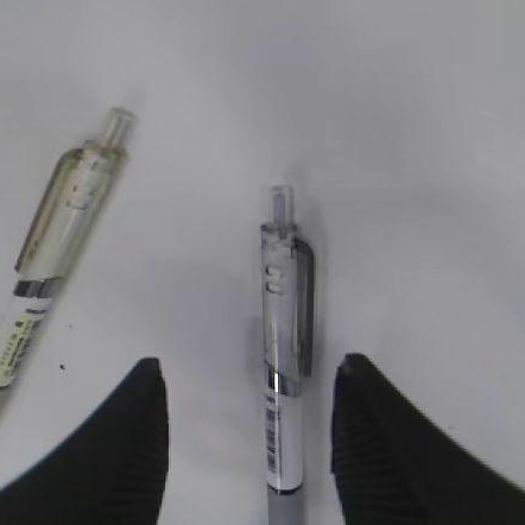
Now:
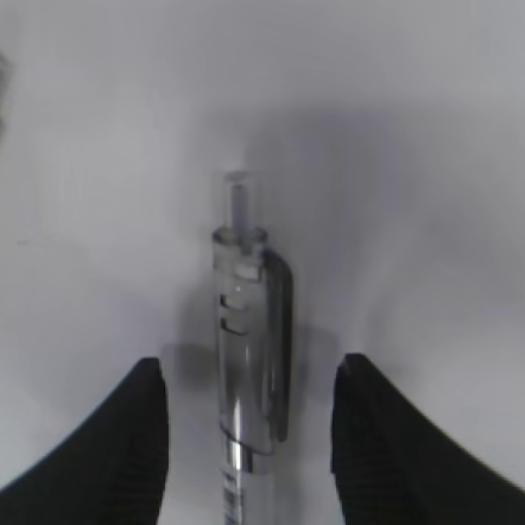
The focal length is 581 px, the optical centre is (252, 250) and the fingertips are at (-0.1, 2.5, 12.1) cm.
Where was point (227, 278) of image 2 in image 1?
[270, 254]
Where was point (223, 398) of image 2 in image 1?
[267, 341]
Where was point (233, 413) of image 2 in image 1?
[273, 350]
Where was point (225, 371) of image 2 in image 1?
[268, 320]
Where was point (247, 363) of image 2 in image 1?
[283, 315]
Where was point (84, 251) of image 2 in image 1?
[177, 241]
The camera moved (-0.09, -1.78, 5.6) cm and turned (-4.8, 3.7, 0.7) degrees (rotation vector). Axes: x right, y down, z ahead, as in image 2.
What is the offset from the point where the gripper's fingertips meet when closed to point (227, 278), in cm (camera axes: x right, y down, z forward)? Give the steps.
Match in image 1: (270, 254)
Lens distortion: small
Without the rotation = (270, 254) rotated by (4.8, -3.7, -0.7) degrees = (232, 205)
Shift in y = 205 − 278 = -73 px
Pixels from centre = 205 − 250 = -45 px
Depth = (focal length × move down − pixels from centre × move ahead) ÷ shift = (581 × (-1.78) − (-45) × 5.6) ÷ (-73) = (-1034.18 − (-252)) ÷ (-73) = -782.18 ÷ (-73) = 10.7 cm
Right of the camera = (x − centre x) × depth ÷ focal length = (227 − 252) × 10.7 ÷ 581 = -0.5 cm
Down from the camera = (y − centre y) × depth ÷ focal length = (278 − 250) × 10.7 ÷ 581 = 0.5 cm
Offset = (right, down, depth) − fingertips = (-0.5, 0.5, 10.7) − (-0.1, 2.5, 12.1) = (-0.4, -2.0, -1.4) cm
Would closing now pinch that exact spot? no
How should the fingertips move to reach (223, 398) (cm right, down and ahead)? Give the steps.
Match in image 1: (267, 341)
Lens distortion: small
Without the rotation = (267, 341) rotated by (4.8, -3.7, -0.7) degrees = (230, 292)
Shift in y = 292 − 398 = -106 px
Pixels from centre = 292 − 250 = 42 px
Depth = (focal length × move down − pixels from centre × move ahead) ÷ shift = (581 × (-1.78) − 42 × 5.6) ÷ (-106) = (-1034.18 − 235.2) ÷ (-106) = -1269.38 ÷ (-106) = 12.0 cm
Right of the camera = (x − centre x) × depth ÷ focal length = (223 − 252) × 12.0 ÷ 581 = -0.6 cm
Down from the camera = (y − centre y) × depth ÷ focal length = (398 − 250) × 12.0 ÷ 581 = 3.1 cm
Offset = (right, down, depth) − fingertips = (-0.6, 3.1, 12.0) − (-0.1, 2.5, 12.1) = (-0.5, 0.6, -0.1) cm
Would closing now pinch that exact spot? yes
